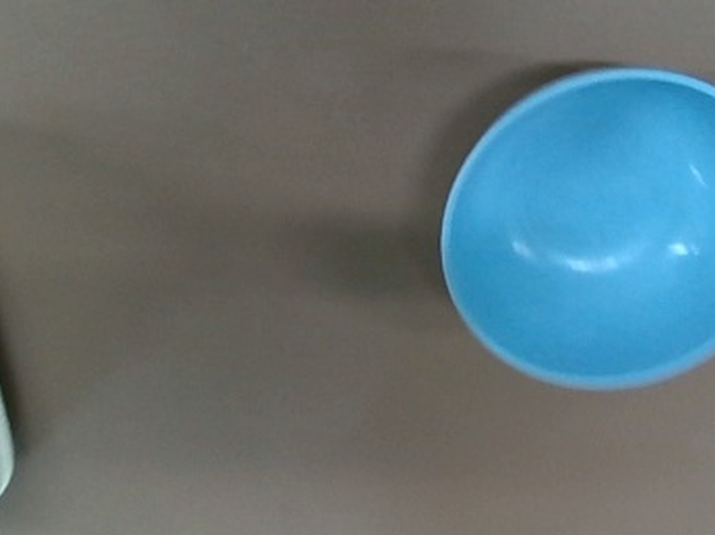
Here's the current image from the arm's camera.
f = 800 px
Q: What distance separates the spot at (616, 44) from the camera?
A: 12.5 inches.
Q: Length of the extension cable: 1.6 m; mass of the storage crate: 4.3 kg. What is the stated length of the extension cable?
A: The stated length of the extension cable is 1.6 m.
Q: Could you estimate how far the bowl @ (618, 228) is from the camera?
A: 13.5 inches.
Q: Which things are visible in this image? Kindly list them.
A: A blue bowl and part of a pale object
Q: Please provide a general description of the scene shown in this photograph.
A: The photograph shows an empty blue bowl resting on a plain brownish-grey surface, with its right side cut off by the frame. A small part of a pale, rounded object is visible at the left edge. Soft shadows fall across the otherwise bare surface.
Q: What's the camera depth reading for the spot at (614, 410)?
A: 15.9 inches.
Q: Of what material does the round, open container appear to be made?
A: Smooth, glossy material, possibly plastic
